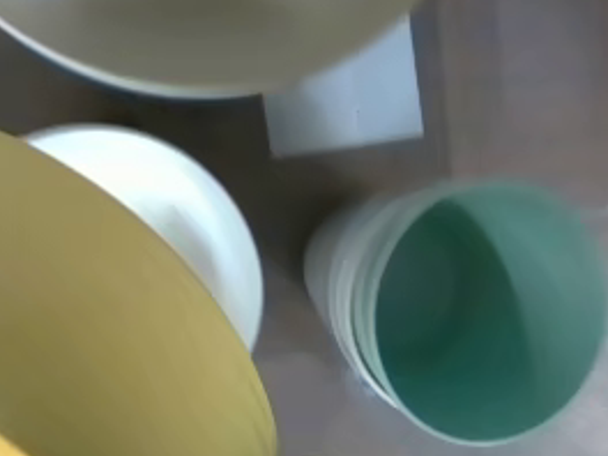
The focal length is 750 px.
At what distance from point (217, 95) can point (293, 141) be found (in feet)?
0.285

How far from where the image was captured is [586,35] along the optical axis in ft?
1.204

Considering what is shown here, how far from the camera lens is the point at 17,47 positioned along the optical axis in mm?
306

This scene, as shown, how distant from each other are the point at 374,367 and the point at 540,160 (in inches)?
7.14

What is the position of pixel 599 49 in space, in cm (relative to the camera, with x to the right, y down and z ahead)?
(14.5, -8.7, 36.9)

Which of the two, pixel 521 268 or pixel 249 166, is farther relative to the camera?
pixel 249 166

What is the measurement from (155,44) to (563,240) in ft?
0.529

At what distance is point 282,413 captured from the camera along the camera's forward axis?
0.345 metres

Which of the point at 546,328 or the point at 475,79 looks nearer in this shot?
the point at 546,328

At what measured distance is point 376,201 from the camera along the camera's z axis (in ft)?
1.120

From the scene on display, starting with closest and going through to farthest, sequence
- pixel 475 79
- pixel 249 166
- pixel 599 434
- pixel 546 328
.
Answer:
1. pixel 546 328
2. pixel 249 166
3. pixel 475 79
4. pixel 599 434

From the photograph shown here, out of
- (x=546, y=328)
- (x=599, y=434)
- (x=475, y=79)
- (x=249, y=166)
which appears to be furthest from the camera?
(x=599, y=434)

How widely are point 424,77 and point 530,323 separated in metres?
0.134

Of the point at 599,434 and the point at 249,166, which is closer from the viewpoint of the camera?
the point at 249,166

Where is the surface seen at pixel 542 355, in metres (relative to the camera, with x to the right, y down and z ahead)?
(0.080, 0.043, 0.252)

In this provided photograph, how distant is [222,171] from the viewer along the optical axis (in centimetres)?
32.9

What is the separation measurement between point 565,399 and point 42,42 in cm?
20.3

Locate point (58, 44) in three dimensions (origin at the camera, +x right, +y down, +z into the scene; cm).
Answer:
(-8.3, -6.2, 25.1)

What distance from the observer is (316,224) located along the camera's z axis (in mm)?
342

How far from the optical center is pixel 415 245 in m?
0.329

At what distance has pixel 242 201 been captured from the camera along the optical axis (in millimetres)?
333

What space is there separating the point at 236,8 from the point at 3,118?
0.106 meters

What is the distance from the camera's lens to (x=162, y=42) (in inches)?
11.14
